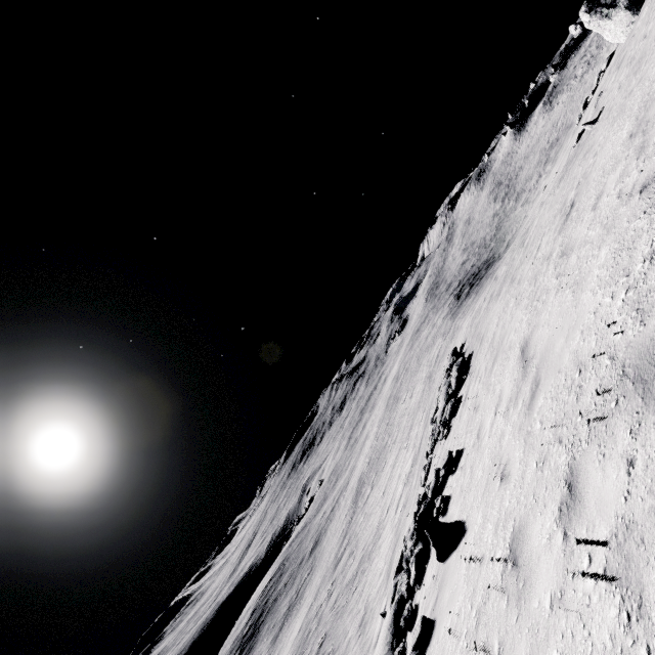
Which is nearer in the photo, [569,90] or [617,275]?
[617,275]

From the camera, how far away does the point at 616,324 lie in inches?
124

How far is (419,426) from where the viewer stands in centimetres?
2661

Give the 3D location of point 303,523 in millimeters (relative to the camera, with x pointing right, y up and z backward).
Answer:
(-5402, -44023, -73562)

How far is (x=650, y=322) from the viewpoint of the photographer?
2631 millimetres

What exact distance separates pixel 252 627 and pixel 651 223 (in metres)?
68.4

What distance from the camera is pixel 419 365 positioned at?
132ft

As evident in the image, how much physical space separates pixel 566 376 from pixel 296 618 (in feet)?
149

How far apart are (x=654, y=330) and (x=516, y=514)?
8.17 feet

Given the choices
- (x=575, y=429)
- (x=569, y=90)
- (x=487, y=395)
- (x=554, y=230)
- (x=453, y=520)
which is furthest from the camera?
(x=569, y=90)

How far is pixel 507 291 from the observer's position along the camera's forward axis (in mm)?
12328

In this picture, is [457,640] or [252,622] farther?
[252,622]

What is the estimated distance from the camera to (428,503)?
8.94 m

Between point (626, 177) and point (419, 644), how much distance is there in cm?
800

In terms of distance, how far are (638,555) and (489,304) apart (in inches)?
596

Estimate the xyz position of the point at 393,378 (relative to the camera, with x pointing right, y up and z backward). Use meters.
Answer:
(13.57, -10.41, -67.31)

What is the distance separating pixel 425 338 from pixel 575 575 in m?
48.7

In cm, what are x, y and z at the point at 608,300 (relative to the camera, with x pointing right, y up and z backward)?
(307, 30, -357)

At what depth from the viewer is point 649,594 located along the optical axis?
172cm

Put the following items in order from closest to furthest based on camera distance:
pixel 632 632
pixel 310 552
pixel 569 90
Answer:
pixel 632 632 → pixel 310 552 → pixel 569 90

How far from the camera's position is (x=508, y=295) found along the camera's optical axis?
37.8 feet

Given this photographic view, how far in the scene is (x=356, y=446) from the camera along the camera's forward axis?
7369 cm

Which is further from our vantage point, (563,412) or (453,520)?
(453,520)
